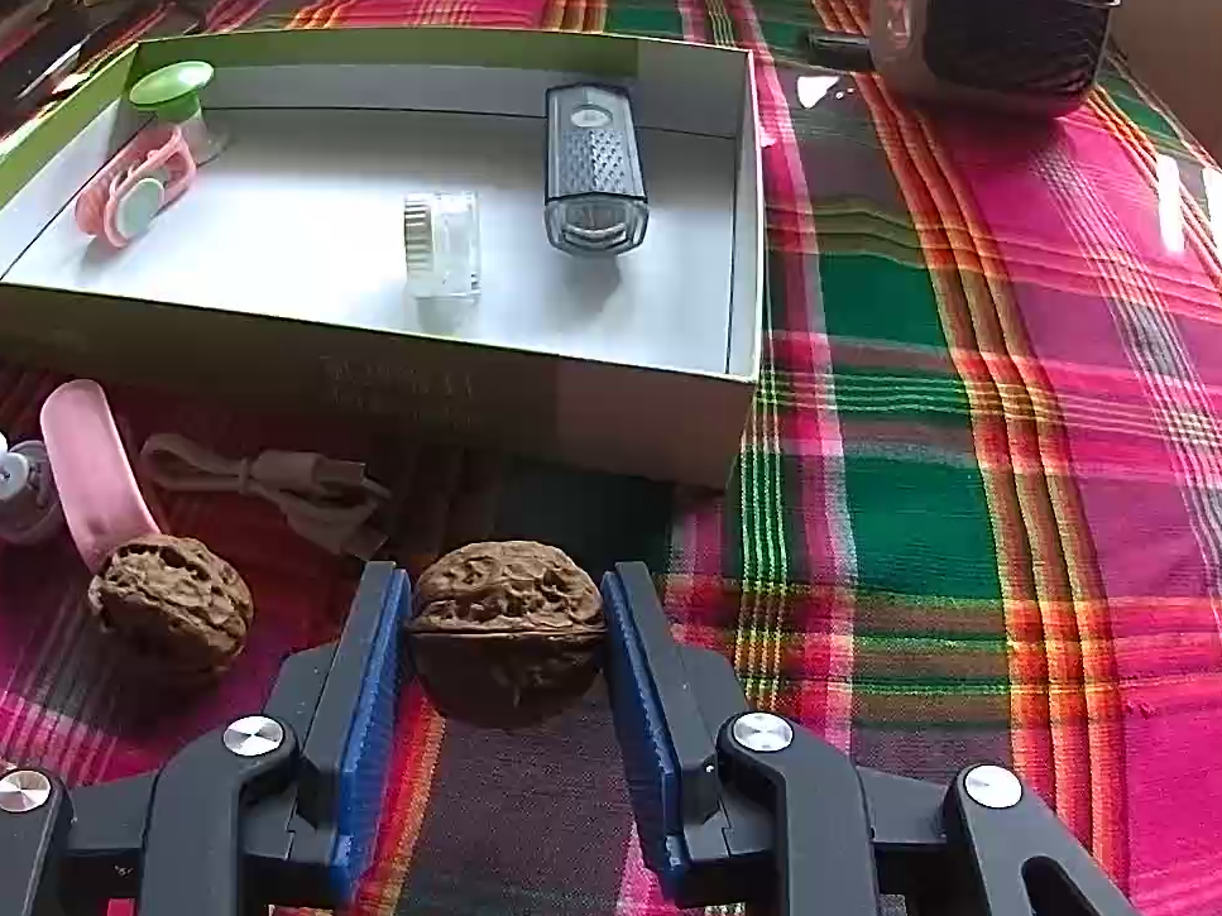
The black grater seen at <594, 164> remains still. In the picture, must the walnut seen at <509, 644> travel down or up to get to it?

up

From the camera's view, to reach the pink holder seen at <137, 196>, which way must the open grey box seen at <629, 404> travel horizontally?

left

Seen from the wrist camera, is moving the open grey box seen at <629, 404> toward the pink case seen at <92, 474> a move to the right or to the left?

left

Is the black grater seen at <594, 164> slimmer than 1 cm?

nope

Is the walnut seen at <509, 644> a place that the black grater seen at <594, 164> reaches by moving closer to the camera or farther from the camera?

closer

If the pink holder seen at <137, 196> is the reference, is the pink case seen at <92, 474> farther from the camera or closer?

closer

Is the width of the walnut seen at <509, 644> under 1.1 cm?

nope

